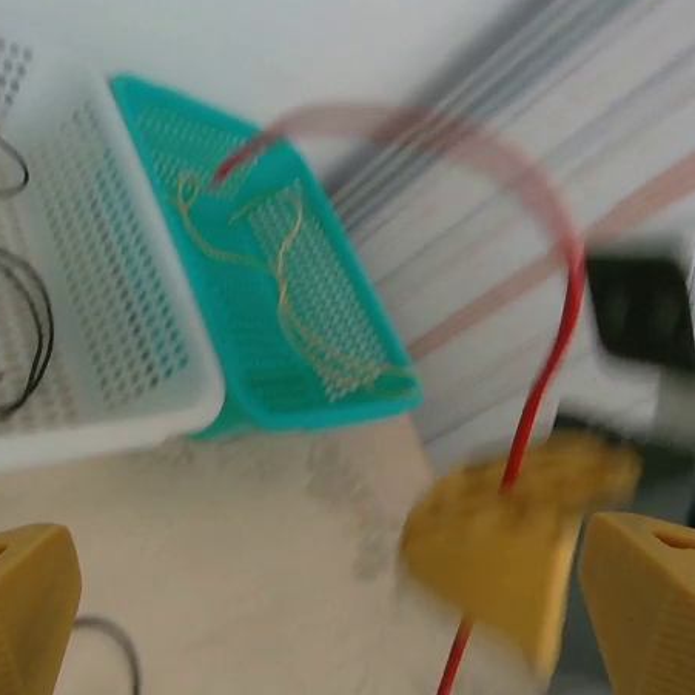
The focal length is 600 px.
The white basket at pixel (124, 321) lies to the gripper's left.
Measured from the camera, the white basket at pixel (124, 321) is 17.3 in away.
